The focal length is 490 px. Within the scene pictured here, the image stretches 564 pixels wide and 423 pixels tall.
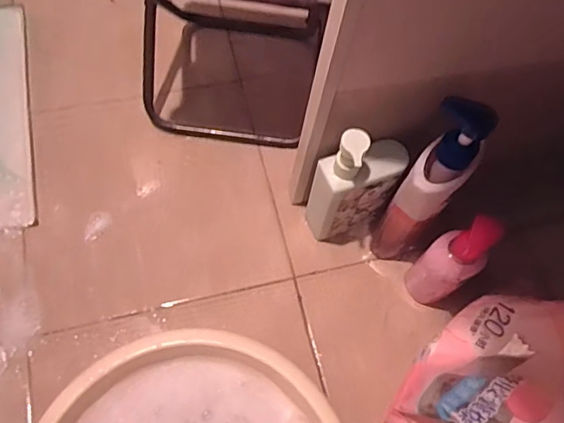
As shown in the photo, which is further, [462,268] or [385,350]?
[385,350]

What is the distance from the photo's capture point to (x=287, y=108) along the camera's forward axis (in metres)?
0.714

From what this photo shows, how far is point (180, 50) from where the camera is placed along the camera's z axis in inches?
30.30

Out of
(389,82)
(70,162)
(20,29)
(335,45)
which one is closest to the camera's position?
(335,45)

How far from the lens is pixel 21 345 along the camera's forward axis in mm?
563

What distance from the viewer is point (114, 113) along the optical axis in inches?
27.42

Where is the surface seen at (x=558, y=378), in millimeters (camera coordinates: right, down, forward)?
(263, 159, 470)

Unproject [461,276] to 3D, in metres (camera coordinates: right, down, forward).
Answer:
(0.195, 0.070, 0.538)

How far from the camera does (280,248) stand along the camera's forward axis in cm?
65.9

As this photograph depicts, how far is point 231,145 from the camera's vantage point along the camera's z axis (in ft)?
2.304

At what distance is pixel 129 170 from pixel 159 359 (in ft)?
0.942

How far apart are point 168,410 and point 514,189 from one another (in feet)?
1.925

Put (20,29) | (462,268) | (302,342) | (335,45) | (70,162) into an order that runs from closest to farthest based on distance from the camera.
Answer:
(335,45) < (462,268) < (302,342) < (70,162) < (20,29)

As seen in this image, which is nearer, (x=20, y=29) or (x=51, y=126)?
(x=51, y=126)

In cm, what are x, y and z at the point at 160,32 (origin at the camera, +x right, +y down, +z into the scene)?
(-18.5, -27.4, 75.4)

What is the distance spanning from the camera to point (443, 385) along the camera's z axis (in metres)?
0.486

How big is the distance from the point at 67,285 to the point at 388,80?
442 millimetres

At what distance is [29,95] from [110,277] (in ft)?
1.004

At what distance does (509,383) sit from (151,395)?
34.4 centimetres

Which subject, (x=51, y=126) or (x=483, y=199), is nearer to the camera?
(x=51, y=126)

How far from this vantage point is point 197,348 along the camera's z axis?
506mm

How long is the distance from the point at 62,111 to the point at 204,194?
0.236m

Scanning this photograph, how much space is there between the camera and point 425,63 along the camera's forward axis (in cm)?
47.8
